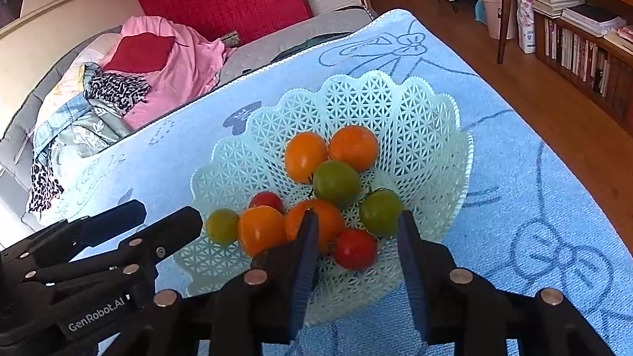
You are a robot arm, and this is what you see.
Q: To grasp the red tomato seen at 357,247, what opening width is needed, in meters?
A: 0.024 meters.
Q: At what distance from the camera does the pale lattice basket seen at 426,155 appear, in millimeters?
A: 211 millimeters.
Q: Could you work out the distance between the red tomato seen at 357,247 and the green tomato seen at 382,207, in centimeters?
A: 2.9 centimeters.
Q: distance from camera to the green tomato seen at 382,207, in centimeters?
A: 18.3 centimeters.
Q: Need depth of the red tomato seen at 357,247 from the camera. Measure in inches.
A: 6.7 inches.
